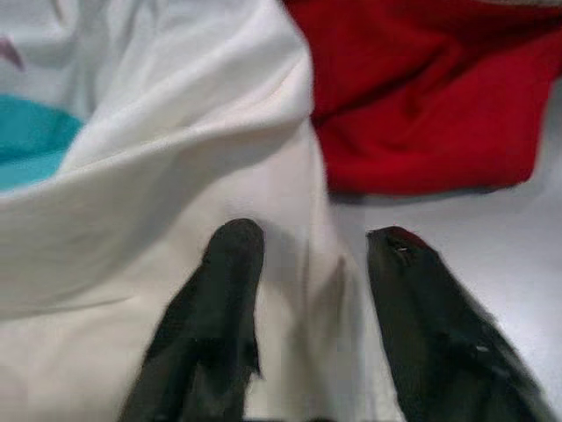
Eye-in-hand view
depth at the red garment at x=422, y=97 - 153 mm
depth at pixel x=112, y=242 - 117 mm
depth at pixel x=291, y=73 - 120 mm
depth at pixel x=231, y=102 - 113 mm
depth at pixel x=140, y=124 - 104 mm
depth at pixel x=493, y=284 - 136 mm
